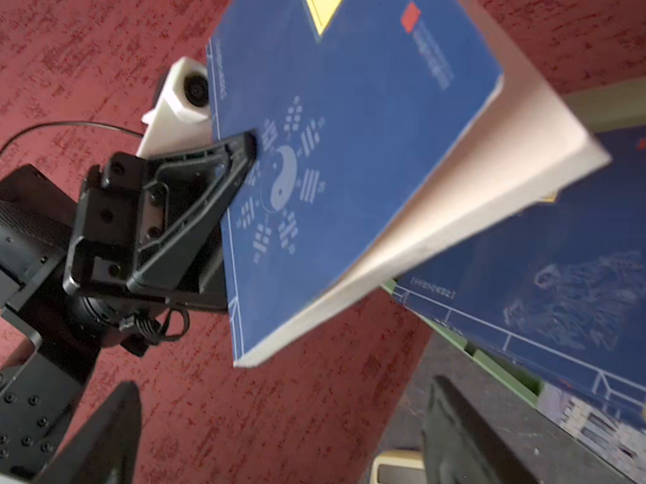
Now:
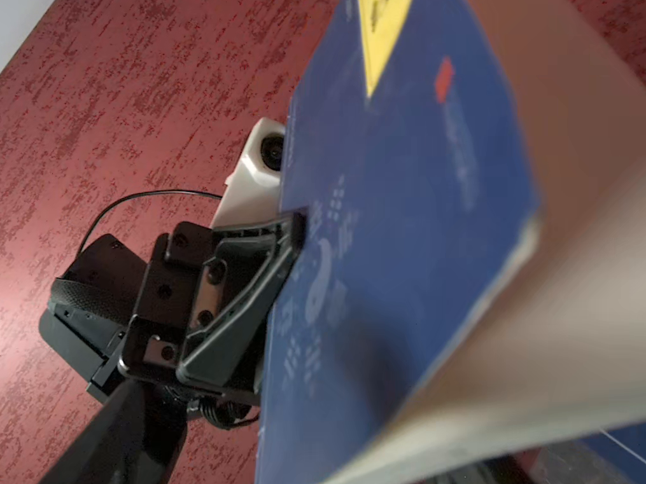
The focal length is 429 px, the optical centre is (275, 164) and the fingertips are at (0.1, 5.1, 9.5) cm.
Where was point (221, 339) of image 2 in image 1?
[178, 245]
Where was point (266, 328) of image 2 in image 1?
[220, 230]
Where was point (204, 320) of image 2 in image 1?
[154, 234]
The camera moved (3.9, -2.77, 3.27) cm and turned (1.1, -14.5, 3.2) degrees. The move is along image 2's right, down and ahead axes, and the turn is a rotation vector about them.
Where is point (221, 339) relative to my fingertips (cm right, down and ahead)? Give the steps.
Same point in image 1: (178, 245)
Lens distortion: small
Without the rotation = (178, 245) rotated by (-1.1, 14.5, -3.2) degrees = (293, 254)
Shift in y = 254 - 339 = -85 px
Pixels from centre = 254 - 164 = 90 px
Depth = (focal length · move down - pixels from centre · move ahead) / shift = (429 · (-2.77) - 90 · 3.27) / (-85) = (-1188.33 - 294.3) / (-85) = -1482.63 / (-85) = 17.4 cm
Right of the camera ≈ -2.2 cm
Down from the camera ≈ 6.7 cm
Offset = (right, down, depth) - fingertips = (-2.2, 6.7, 17.4) - (0.1, 5.1, 9.5) = (-2.3, 1.6, 7.9) cm
If I closed now, would that point be between the fingertips? no
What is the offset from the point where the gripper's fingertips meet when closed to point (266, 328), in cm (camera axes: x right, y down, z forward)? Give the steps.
Same point in image 1: (220, 230)
Lens distortion: small
Without the rotation = (220, 230) rotated by (-1.1, 14.5, -3.2) degrees = (333, 238)
Shift in y = 238 - 328 = -90 px
Pixels from centre = 238 - 164 = 74 px
Depth = (focal length · move down - pixels from centre · move ahead) / shift = (429 · (-2.77) - 74 · 3.27) / (-90) = (-1188.33 - 241.98) / (-90) = -1430.31 / (-90) = 15.9 cm
Right of the camera ≈ -0.4 cm
Down from the camera ≈ 5.7 cm
Offset = (right, down, depth) - fingertips = (-0.4, 5.7, 15.9) - (0.1, 5.1, 9.5) = (-0.5, 0.6, 6.4) cm
If I closed now, would that point be between the fingertips? no
